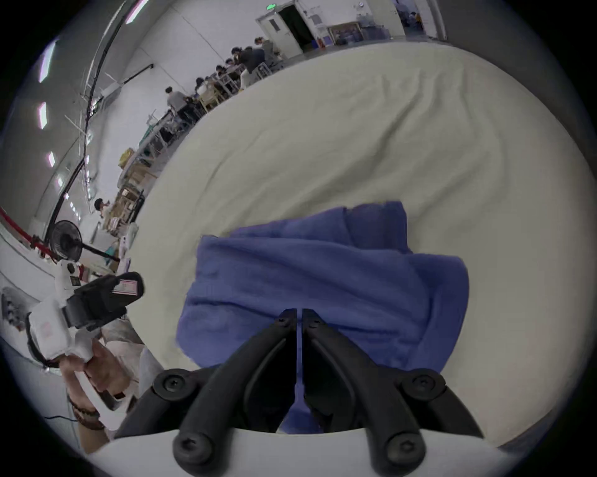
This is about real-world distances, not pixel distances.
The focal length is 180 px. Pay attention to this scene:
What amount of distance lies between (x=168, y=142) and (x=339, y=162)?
27.527ft

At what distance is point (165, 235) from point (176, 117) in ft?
21.867

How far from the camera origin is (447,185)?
14.1 cm

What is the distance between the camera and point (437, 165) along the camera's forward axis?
0.154m

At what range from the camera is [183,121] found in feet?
14.344

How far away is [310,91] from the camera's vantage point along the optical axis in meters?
0.386

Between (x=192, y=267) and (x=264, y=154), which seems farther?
(x=264, y=154)

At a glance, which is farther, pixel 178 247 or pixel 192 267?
pixel 178 247

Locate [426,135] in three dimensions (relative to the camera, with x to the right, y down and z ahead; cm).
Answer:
(17.8, -14.4, 17.5)

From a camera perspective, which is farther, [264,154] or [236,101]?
[236,101]

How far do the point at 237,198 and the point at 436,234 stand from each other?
0.935 feet

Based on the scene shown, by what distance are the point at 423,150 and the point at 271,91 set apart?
665 millimetres

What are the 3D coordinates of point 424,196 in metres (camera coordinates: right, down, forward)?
(0.130, -0.044, 0.150)

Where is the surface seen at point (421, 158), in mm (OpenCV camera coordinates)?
(150, -99, 168)

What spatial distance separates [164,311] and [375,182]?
40.7cm

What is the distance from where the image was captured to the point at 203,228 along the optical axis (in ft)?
0.974

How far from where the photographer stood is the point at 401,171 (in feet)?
0.568

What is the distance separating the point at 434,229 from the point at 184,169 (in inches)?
30.05

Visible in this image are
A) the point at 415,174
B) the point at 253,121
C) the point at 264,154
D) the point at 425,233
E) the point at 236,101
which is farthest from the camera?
the point at 236,101

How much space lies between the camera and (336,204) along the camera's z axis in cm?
19.3

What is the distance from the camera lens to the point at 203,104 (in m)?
3.618

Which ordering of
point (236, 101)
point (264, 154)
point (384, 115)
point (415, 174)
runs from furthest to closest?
1. point (236, 101)
2. point (264, 154)
3. point (384, 115)
4. point (415, 174)

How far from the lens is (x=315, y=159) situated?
0.790ft
